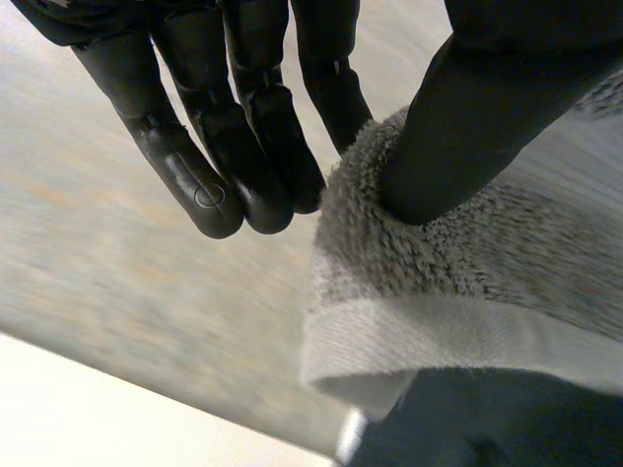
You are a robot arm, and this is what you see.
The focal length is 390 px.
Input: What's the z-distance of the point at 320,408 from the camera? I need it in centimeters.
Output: That's 66.3 centimeters.
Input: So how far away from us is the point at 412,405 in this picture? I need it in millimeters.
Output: Looks like 421 millimeters.
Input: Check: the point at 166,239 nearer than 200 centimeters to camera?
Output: yes
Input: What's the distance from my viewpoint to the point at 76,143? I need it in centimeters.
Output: I'd estimate 58.1 centimeters.
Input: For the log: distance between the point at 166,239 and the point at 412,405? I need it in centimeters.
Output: That's roughly 42.9 centimeters.
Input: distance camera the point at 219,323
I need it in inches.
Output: Roughly 24.8 inches.
